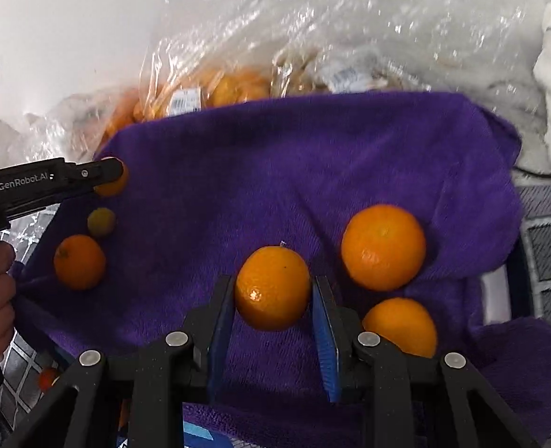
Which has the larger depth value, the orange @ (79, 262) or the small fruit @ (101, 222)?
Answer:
the small fruit
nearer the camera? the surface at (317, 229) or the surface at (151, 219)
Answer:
the surface at (317, 229)
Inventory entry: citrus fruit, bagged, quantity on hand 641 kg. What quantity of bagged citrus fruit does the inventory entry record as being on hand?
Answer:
The inventory entry records 641 kg on hand.
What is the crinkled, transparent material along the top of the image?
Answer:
Clear plastic bags or wrapping.
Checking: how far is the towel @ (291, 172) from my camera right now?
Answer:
197 millimetres
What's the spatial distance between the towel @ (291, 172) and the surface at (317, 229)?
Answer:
54 millimetres
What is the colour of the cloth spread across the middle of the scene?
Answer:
The cloth is purple.
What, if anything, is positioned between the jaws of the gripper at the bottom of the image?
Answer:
A round orange fruit.
